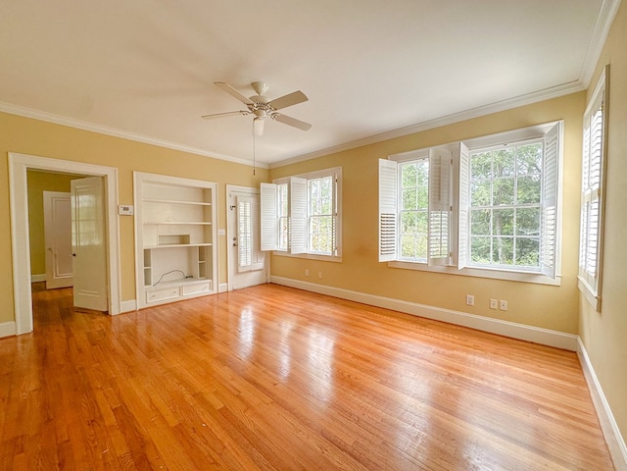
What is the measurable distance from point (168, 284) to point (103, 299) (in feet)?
3.10

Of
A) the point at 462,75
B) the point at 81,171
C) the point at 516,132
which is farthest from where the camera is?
the point at 81,171

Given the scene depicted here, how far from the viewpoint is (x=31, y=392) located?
6.94ft

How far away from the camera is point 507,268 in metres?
3.16

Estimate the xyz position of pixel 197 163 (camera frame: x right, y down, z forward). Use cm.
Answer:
(-210, -130, 487)

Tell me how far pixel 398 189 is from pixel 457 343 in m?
2.24

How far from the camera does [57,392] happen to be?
2104 mm

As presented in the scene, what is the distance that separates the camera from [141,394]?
208 centimetres

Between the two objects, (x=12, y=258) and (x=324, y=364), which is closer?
(x=324, y=364)

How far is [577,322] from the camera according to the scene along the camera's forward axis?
2.73m

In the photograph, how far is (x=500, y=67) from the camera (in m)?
2.42

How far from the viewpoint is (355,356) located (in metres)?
2.69

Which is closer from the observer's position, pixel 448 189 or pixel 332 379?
pixel 332 379

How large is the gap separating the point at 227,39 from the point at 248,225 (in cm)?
393

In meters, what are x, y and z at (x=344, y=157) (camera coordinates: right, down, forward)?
(0.54, -1.37, 4.73)

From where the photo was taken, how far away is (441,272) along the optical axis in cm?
364

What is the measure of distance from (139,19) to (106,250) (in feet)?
10.8

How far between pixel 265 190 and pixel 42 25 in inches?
149

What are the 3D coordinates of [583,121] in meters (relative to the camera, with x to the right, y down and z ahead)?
(2.63, -1.11, 2.62)

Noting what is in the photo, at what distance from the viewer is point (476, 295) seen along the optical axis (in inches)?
132

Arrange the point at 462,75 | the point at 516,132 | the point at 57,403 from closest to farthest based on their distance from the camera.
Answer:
the point at 57,403
the point at 462,75
the point at 516,132

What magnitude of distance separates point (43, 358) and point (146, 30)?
10.3 ft

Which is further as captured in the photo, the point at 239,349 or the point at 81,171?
the point at 81,171
